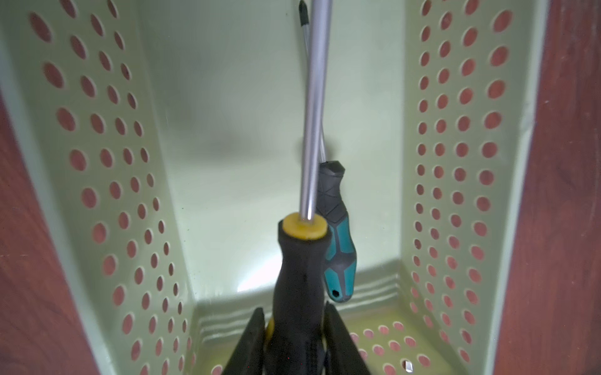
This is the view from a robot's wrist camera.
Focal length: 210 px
Question: Give me the range from the camera to the spot at (466,109). (in cm)
Answer: Its depth is about 13 centimeters.

Question: what's the gap in depth from the spot at (466,113) to the spot at (449,300)
(in cm)
Answer: It's 3 centimeters farther away.

Question: What's the camera depth reading for the spot at (319,119) (cm)?
Answer: Looks like 7 centimeters.

Question: depth of the spot at (247,297) relative to the spot at (363,14), how much more
(in cm)
Answer: Looks like 3 centimeters.

